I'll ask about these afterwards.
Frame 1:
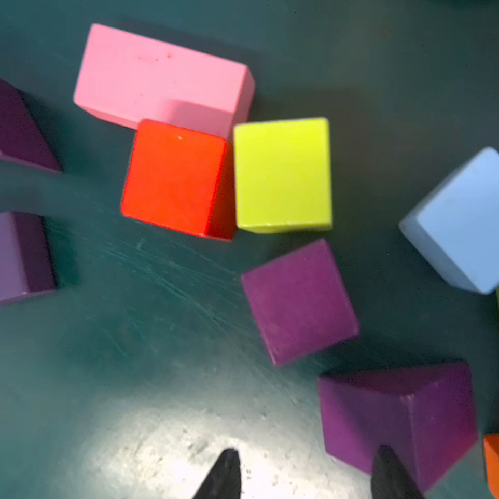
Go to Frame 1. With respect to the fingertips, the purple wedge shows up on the right side of the frame.
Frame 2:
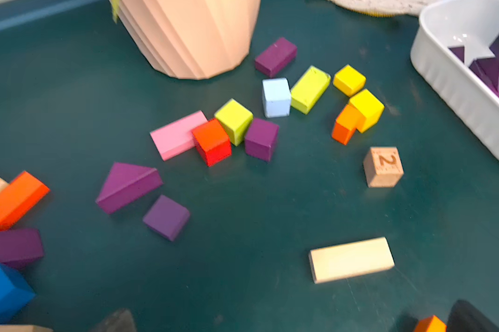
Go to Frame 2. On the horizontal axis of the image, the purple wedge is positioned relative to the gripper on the left.
